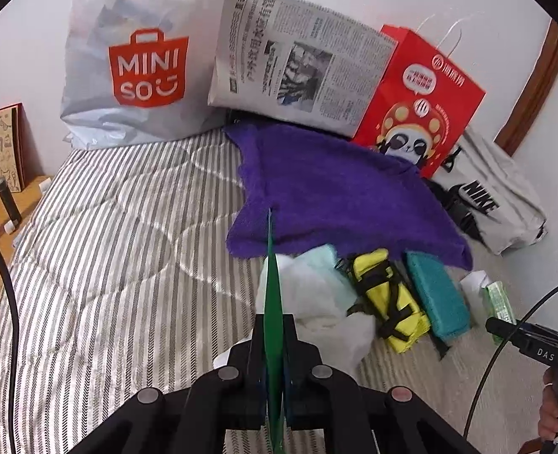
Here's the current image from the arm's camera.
Query: Check which of the surface at (164,264) and the surface at (465,299) is farther from the camera.
Options: the surface at (164,264) | the surface at (465,299)
Result: the surface at (465,299)
Query: Say which is nearer to the lens: the surface at (155,91) or the surface at (89,422).
Options: the surface at (155,91) | the surface at (89,422)
Result: the surface at (89,422)
Query: Estimate the camera's range to the surface at (414,345).
Options: 217 millimetres | 815 millimetres | 421 millimetres | 112 millimetres
Result: 217 millimetres
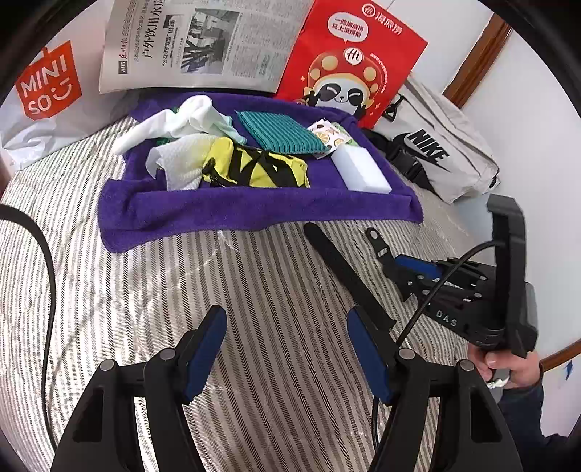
Query: Check which of the surface at (206,154) and the surface at (448,119) is farther from the camera.
Options: the surface at (206,154) | the surface at (448,119)
Result: the surface at (448,119)
Query: Say which is nearer to the lens: the surface at (228,302) or the surface at (268,103).
Options: the surface at (228,302) | the surface at (268,103)
Result: the surface at (228,302)
Query: Estimate the camera's range to the surface at (284,410).
Options: 127 millimetres | 61 millimetres
Result: 127 millimetres
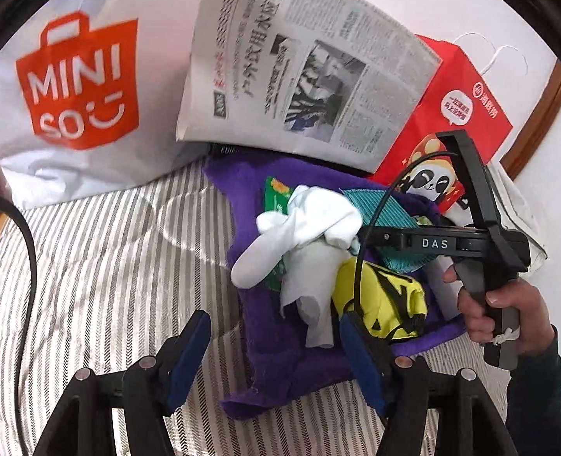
Query: Check which of the surface at (168,240) and the surface at (339,368) is farther from the camera.
Options: the surface at (339,368) | the surface at (168,240)
Result: the surface at (168,240)
Query: Say which is nearer to the lens: the surface at (323,256) or the surface at (234,419).
Options: the surface at (234,419) | the surface at (323,256)
Result: the surface at (234,419)
Query: Estimate the camera's range to the surface at (302,394).
Options: 111 millimetres | 180 millimetres
Result: 111 millimetres
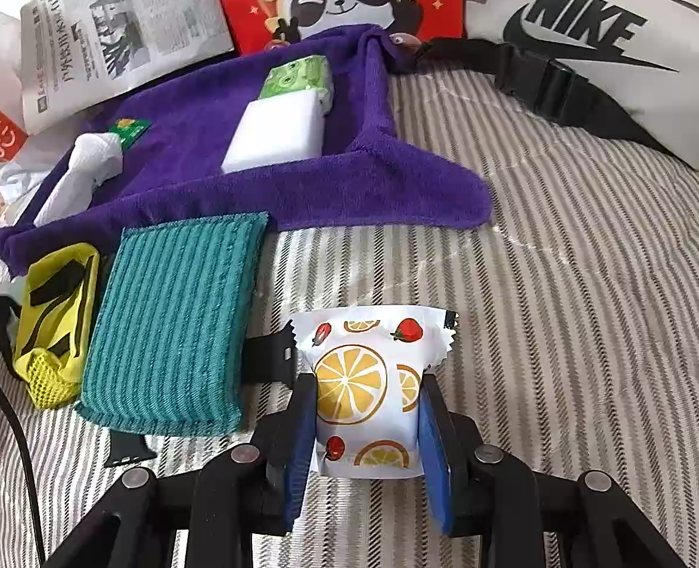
Query: Check which of the surface at (490,420) and the surface at (127,154) is farther from the camera.
Options: the surface at (490,420) | the surface at (127,154)
Result: the surface at (127,154)
Query: Say which is nearer to the lens: the surface at (585,162) or the surface at (379,170).
Options: the surface at (379,170) | the surface at (585,162)
Result: the surface at (379,170)
Query: Estimate the camera's range to the surface at (540,239).
Options: 85 millimetres | 44 millimetres | 163 millimetres | 315 millimetres
Result: 163 millimetres
